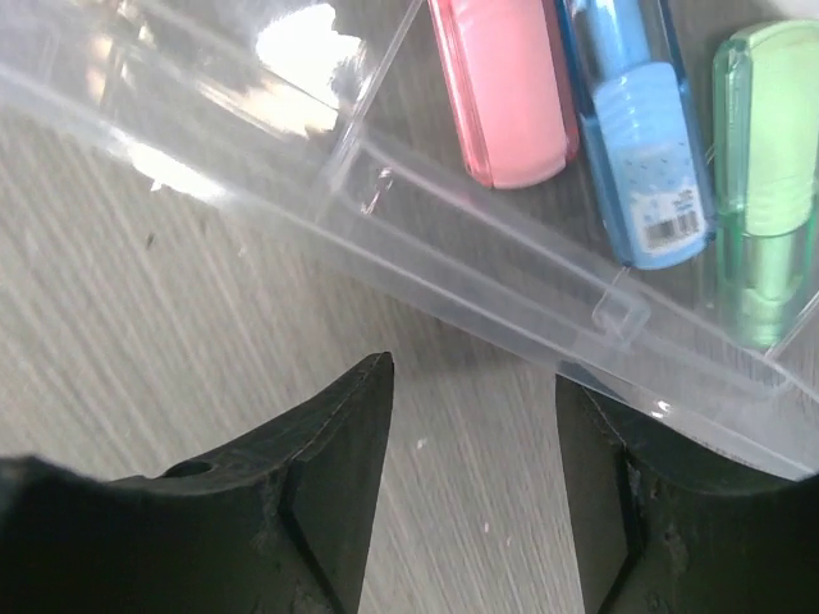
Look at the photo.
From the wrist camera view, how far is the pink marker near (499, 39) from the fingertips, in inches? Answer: 3.2 inches
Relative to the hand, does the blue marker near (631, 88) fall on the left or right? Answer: right
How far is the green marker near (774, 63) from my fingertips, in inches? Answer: 4.1 inches
